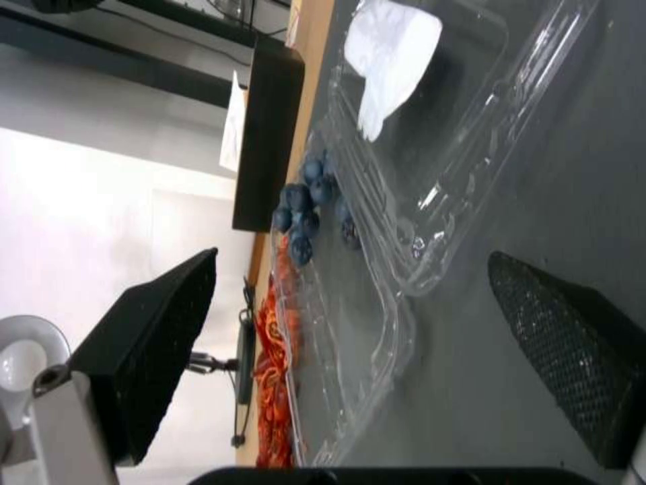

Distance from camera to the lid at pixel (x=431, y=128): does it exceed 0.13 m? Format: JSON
{"result": true}

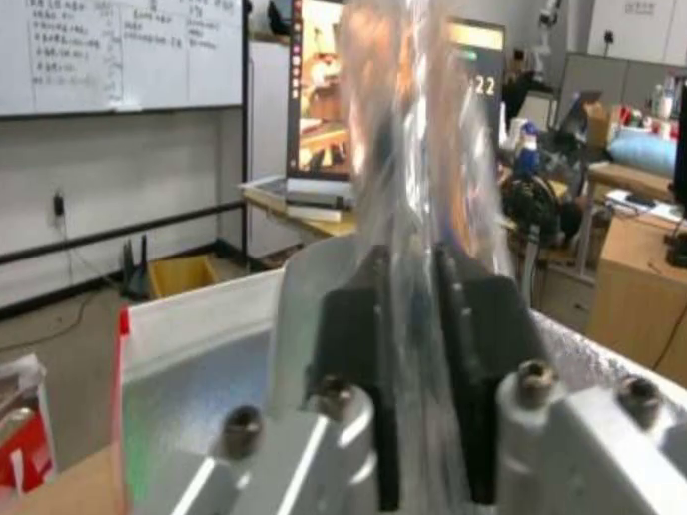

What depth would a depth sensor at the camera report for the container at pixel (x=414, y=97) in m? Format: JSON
{"result_m": 0.149}

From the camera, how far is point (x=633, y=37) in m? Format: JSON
{"result_m": 4.709}

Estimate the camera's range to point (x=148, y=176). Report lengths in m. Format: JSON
{"result_m": 2.891}

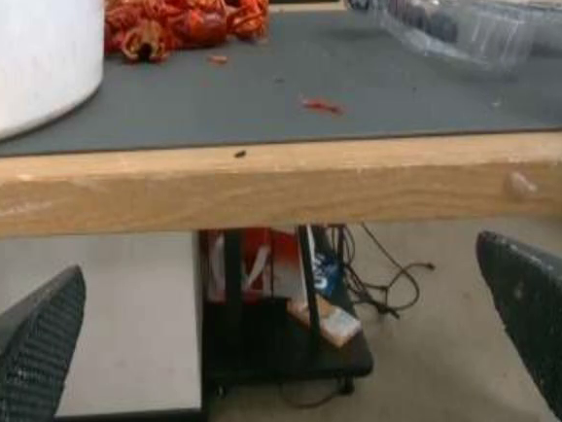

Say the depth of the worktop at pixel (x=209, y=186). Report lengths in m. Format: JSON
{"result_m": 0.205}

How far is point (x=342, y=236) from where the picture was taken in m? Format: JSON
{"result_m": 1.692}

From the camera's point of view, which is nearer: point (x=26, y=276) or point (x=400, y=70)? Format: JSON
{"result": "point (x=400, y=70)"}

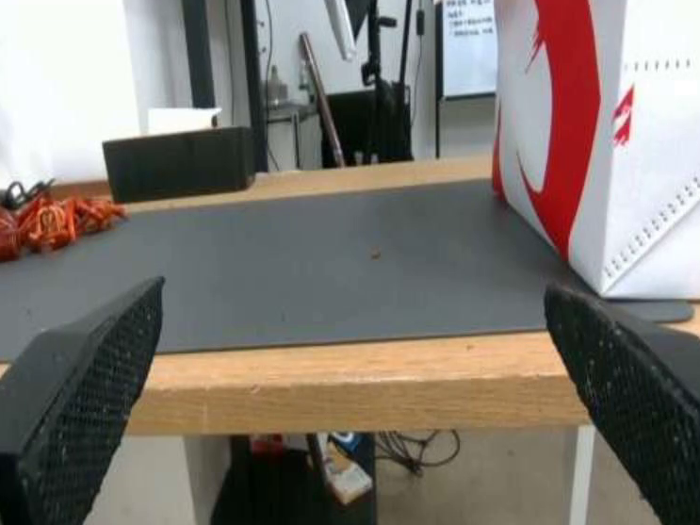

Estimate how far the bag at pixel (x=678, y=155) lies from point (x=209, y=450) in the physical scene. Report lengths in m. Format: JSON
{"result_m": 1.141}

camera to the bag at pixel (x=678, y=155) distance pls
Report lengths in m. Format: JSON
{"result_m": 0.244}

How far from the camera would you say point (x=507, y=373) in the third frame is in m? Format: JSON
{"result_m": 1.325}

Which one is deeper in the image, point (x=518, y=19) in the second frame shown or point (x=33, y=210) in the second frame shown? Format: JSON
{"result": "point (x=518, y=19) in the second frame shown"}

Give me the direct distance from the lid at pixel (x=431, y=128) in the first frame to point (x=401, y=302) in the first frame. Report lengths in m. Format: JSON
{"result_m": 0.071}

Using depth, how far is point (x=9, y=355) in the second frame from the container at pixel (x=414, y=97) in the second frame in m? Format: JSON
{"result_m": 2.556}

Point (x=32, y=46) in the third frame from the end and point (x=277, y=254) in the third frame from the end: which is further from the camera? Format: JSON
{"result": "point (x=277, y=254) in the third frame from the end"}

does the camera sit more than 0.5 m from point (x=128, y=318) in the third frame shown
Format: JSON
{"result": true}

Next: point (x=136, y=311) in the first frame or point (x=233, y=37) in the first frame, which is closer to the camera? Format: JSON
{"result": "point (x=136, y=311) in the first frame"}

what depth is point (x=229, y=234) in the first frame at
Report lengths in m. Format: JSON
{"result_m": 0.729}

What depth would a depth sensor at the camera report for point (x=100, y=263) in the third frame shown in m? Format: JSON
{"result_m": 0.946}

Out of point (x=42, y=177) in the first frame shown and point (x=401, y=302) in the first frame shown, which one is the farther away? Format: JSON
{"result": "point (x=42, y=177) in the first frame shown"}

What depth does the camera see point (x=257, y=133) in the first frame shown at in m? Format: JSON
{"result_m": 0.501}

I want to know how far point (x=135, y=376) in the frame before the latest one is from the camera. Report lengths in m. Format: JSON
{"result_m": 1.051}

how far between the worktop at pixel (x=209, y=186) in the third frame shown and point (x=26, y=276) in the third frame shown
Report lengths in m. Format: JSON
{"result_m": 0.895}

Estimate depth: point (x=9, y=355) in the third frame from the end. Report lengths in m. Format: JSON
{"result_m": 2.202}

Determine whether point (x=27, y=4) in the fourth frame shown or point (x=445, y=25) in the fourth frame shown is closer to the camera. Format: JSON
{"result": "point (x=27, y=4) in the fourth frame shown"}

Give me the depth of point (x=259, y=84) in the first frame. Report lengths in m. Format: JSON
{"result_m": 0.474}

